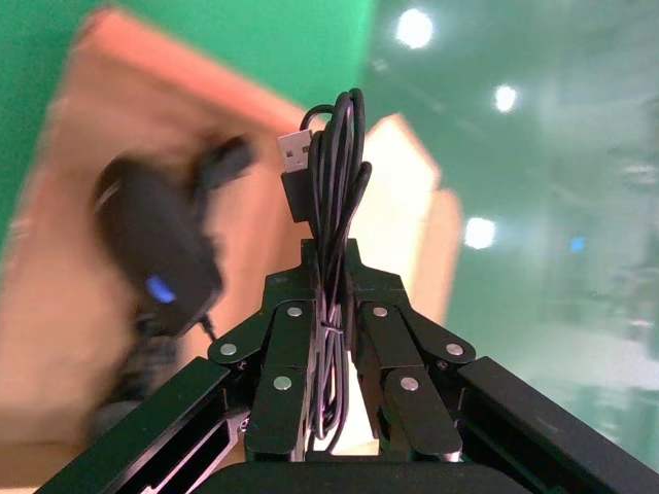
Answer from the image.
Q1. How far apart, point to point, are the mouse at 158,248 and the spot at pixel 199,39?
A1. ~149 millimeters.

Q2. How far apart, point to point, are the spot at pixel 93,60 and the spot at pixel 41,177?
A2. ~73 millimeters.

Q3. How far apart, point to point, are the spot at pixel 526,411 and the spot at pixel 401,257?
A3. ~351 millimeters.

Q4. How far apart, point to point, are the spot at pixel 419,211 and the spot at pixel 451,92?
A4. ~144 millimeters.

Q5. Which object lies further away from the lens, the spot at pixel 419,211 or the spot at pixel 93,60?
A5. The spot at pixel 419,211.

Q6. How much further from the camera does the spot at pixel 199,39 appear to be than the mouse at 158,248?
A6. ~57 millimeters.

